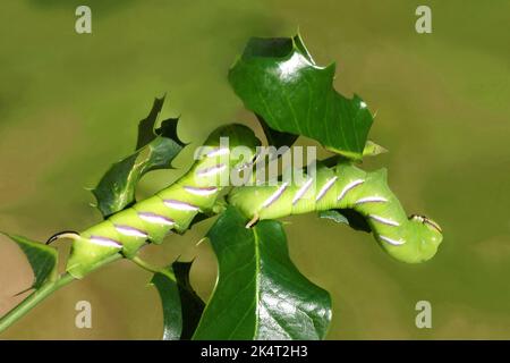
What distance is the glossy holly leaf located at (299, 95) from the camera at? I'd estimate 285 mm.
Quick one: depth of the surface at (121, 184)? I'd estimate 326 mm.
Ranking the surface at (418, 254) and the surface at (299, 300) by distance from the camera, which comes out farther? It would be the surface at (418, 254).
